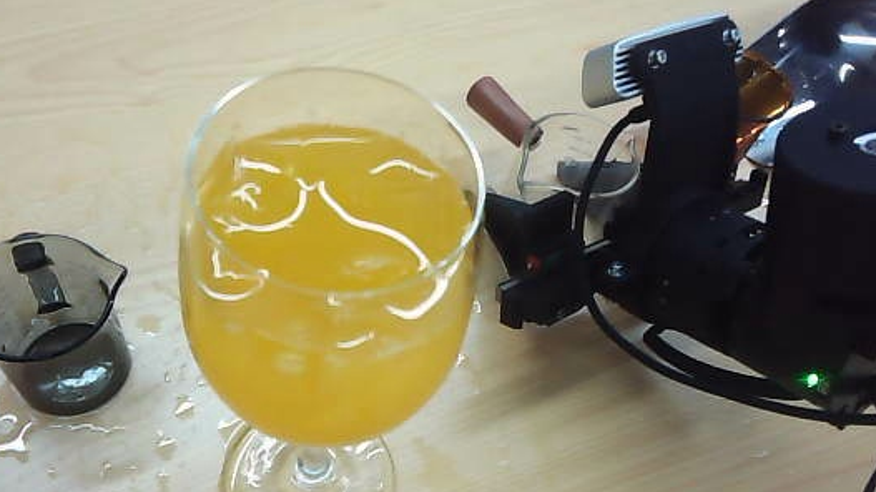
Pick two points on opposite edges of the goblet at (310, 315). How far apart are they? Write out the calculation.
Physical size: about 7.1 cm
Opposite edges: (181, 302), (465, 331)
Size in the image = sqrt((465 - 181)^2 + (331 - 302)^2) = 285 px
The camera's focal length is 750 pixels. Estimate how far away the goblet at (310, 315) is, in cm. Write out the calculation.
Distance = focal length * physical size / size in the image = 750 * 7.1 / 285 = 18.7 cm
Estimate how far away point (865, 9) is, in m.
0.495
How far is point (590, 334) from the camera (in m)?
0.392
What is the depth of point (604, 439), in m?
0.363
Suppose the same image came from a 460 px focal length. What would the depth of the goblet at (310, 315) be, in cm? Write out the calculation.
Distance = focal length * physical size / size in the image = 460 * 7.1 / 285 = 11.5 cm
